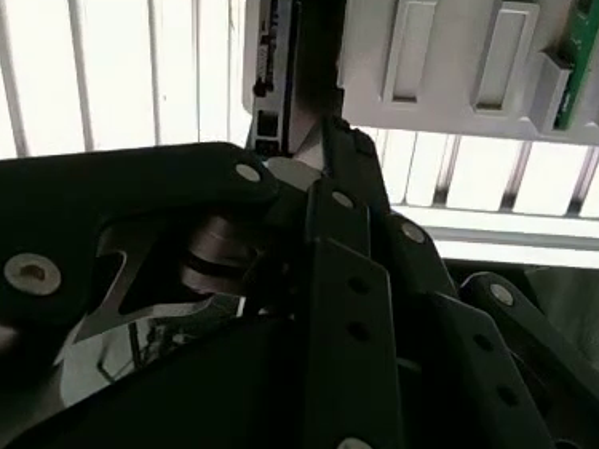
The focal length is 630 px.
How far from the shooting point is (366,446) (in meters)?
0.069

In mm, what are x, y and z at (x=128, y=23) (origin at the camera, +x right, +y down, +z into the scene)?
(-86, -101, 313)

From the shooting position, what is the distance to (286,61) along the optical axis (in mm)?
163

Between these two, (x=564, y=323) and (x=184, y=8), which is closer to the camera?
(x=184, y=8)

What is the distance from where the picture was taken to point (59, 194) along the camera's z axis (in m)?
0.087

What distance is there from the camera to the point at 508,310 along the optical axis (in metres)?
0.116

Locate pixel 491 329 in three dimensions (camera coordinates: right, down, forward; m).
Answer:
(0.030, 0.017, 0.101)

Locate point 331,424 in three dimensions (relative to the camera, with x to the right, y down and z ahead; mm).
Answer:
(3, 22, 69)

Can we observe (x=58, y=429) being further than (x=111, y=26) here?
No

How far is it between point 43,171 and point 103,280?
0.019 m

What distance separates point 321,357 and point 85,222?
3.6 centimetres

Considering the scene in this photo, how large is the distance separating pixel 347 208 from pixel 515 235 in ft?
0.954

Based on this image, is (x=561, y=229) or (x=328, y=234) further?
(x=561, y=229)

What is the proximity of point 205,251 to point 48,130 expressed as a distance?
27.4 centimetres

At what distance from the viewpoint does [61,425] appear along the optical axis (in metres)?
0.064

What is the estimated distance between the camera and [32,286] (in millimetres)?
73

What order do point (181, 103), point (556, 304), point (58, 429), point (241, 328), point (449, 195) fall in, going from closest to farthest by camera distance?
point (58, 429) → point (241, 328) → point (181, 103) → point (449, 195) → point (556, 304)

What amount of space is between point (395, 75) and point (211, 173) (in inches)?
8.70

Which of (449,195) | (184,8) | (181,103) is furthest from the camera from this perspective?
(449,195)

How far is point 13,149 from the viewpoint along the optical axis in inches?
13.97

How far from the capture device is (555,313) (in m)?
1.501

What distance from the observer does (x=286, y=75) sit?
0.542 feet

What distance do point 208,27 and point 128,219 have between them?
244 mm
